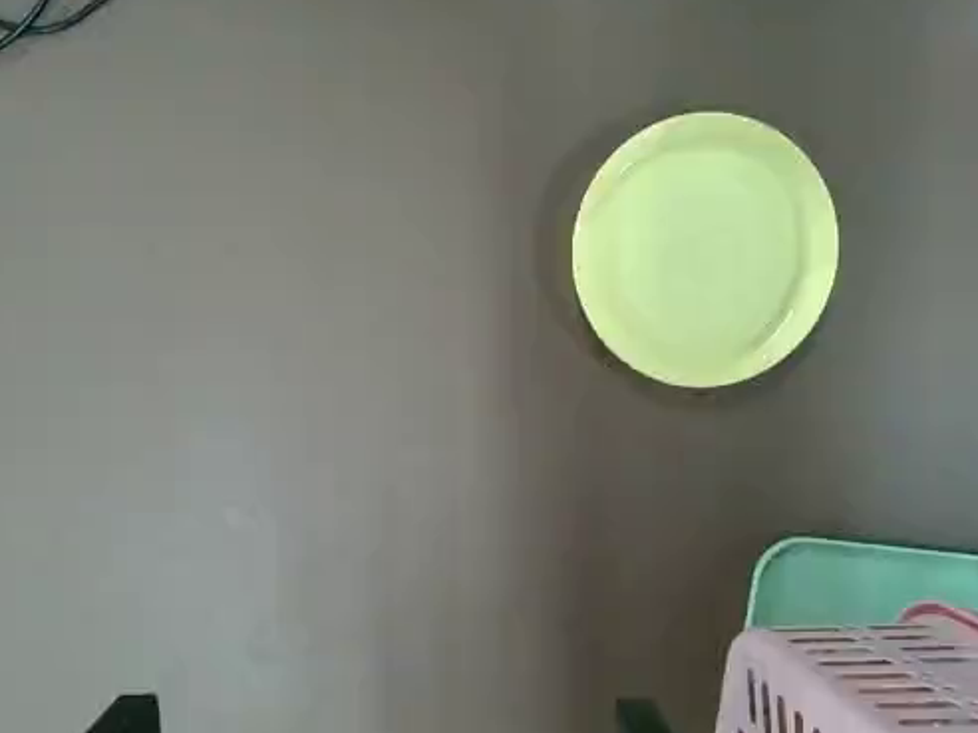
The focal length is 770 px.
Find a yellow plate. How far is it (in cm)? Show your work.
Location: (704, 245)
Edges: (705, 114), (705, 386)
Size in the image = 386 - 114 = 272 px
Physical size: about 18.5 cm
Depth = focal length * physical size / size in the image = 770 * 18.5 / 272 = 52.4 cm
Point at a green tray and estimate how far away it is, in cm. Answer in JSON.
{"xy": [815, 583], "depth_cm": 57.4}
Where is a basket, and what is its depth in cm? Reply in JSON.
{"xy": [921, 726], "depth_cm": 33.1}
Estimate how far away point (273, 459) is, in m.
0.560
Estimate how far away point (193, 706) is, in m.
0.582
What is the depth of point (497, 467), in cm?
56.4
